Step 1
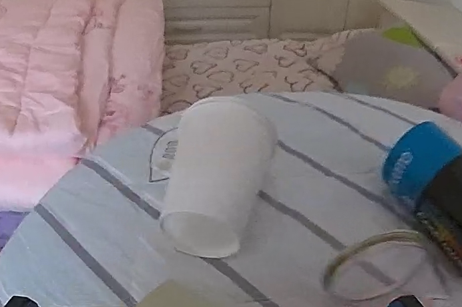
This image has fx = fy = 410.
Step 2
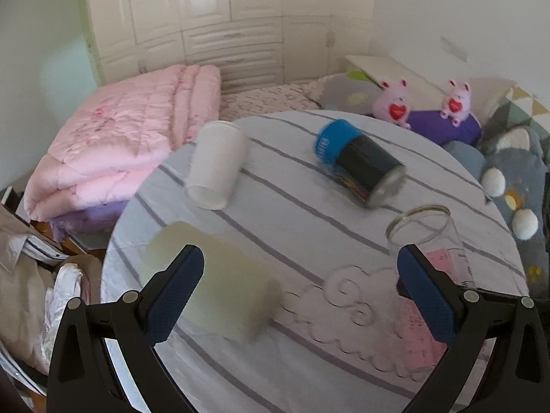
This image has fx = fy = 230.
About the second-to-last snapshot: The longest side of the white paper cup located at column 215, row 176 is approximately 10.9 cm.
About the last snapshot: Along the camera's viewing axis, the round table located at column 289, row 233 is 24.9 cm out.
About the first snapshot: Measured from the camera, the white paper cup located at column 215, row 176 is 25.2 cm away.
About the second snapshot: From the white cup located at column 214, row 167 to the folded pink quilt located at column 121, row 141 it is 66.9 cm.
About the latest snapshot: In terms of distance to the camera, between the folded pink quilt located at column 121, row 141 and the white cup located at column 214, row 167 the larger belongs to the folded pink quilt.
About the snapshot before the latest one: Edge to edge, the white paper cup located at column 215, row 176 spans 6.3 cm.
